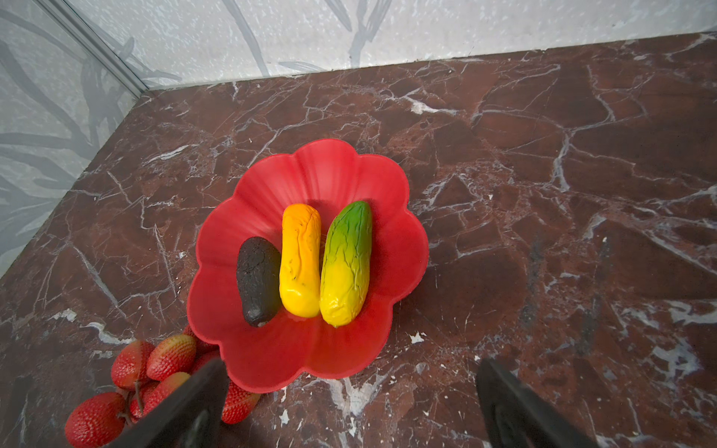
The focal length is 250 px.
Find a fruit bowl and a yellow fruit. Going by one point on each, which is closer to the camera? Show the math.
Fruit bowl: pixel (322, 176), depth: about 32.6 cm
Yellow fruit: pixel (300, 280), depth: about 24.7 cm
Depths: 24.7 < 32.6
Closer: yellow fruit
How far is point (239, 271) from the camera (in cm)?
26.2
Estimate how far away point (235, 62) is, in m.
0.55
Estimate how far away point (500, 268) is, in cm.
24.8
